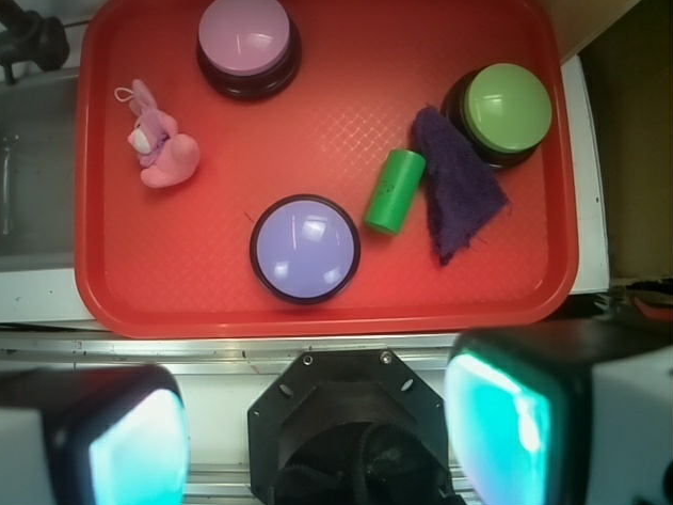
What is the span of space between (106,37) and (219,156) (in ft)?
0.489

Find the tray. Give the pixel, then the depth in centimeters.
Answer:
(315,308), 27.9 centimeters

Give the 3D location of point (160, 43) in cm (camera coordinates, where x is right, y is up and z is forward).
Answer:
(-15.0, 17.9, 28.4)

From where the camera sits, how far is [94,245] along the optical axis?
265 millimetres

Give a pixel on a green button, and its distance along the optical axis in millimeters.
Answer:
(505, 109), 268 millimeters

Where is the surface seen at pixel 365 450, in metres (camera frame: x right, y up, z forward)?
(0.017, -0.112, 0.196)

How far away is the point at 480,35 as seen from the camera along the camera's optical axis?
303mm

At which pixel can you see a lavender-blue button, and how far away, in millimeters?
(306, 247), 251 millimeters

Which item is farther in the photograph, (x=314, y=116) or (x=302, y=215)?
(x=314, y=116)

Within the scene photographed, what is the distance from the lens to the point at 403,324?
0.275 meters

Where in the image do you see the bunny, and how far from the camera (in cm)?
(162, 145), 25.6 cm

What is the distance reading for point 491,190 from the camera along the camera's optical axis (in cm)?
28.0

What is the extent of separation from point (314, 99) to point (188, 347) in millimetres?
225

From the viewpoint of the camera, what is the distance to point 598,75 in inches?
12.04

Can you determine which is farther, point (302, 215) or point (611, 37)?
point (611, 37)

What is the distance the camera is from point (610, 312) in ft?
0.987

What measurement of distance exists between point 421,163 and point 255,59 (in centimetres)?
14.7

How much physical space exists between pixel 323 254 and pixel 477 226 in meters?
0.127

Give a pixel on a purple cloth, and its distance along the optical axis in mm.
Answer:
(454, 182), 273 mm

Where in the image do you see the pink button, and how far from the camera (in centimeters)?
(247, 44), 25.7 centimeters

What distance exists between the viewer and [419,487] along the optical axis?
0.661ft

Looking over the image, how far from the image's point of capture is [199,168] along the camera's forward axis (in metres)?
0.280
